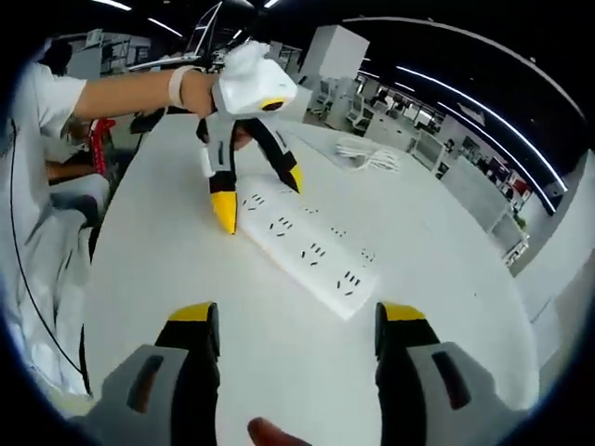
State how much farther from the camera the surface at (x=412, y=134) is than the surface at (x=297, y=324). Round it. About 202 cm further away.
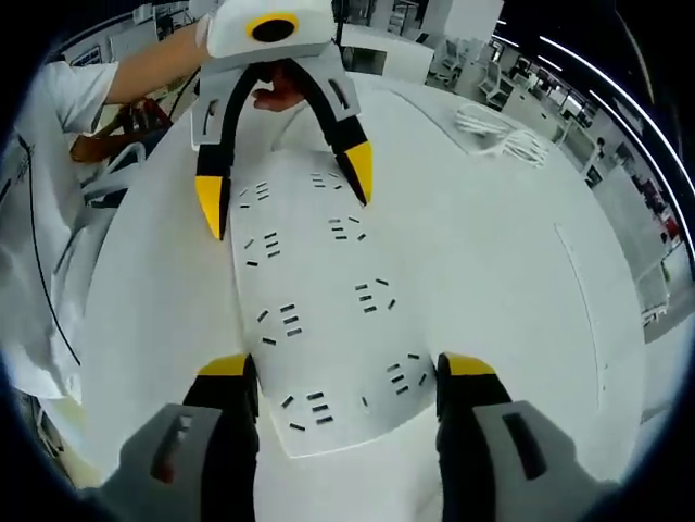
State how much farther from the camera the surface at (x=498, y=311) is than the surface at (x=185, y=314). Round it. About 3 cm further away.
